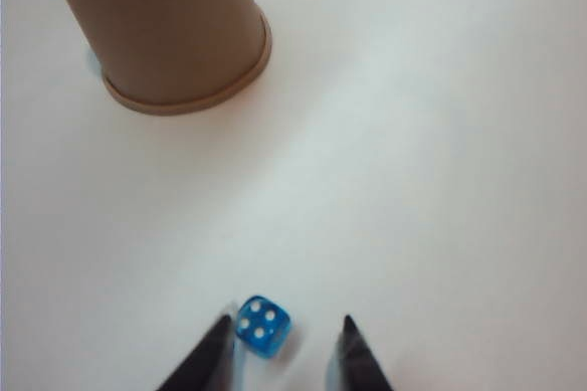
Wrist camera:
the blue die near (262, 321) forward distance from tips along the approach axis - 1.7 cm
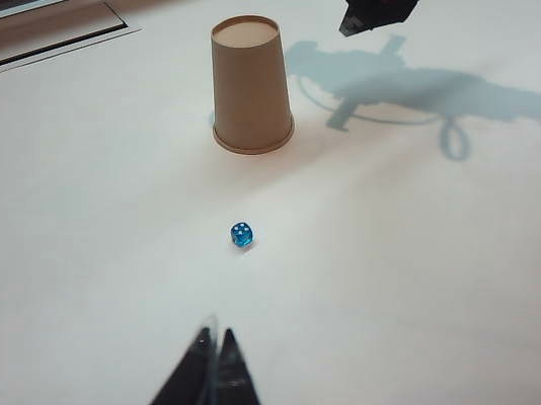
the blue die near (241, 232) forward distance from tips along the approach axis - 18.5 cm
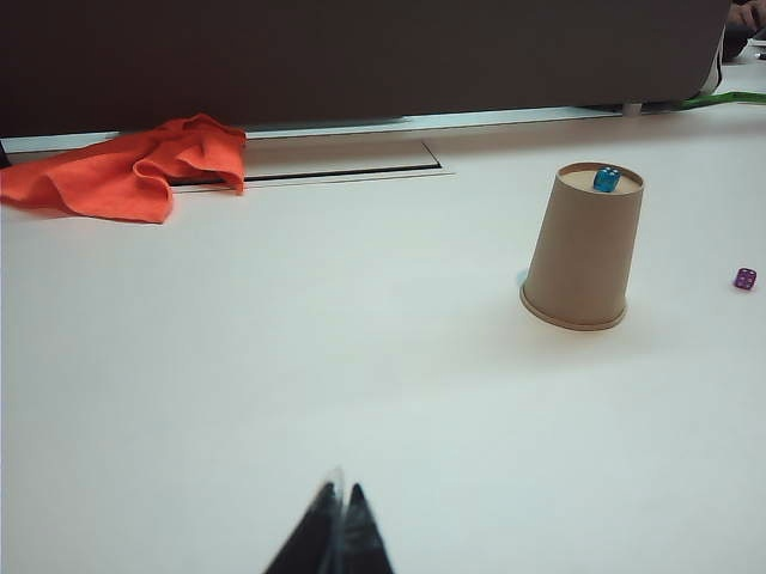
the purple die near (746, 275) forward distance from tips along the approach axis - 29.4 cm
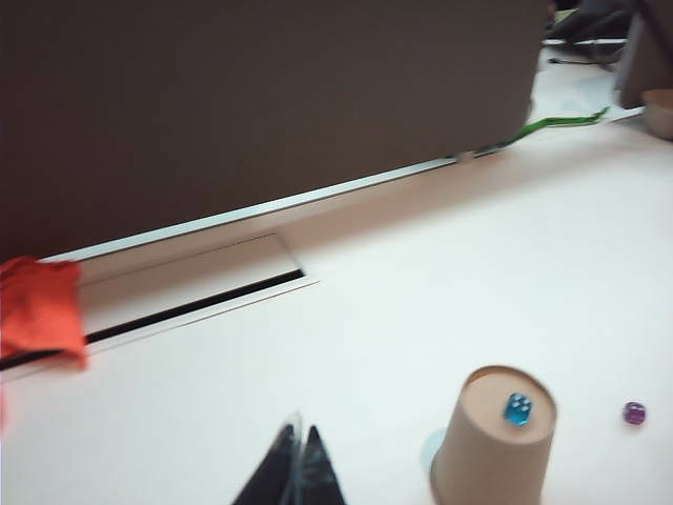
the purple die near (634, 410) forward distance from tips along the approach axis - 19.2 cm
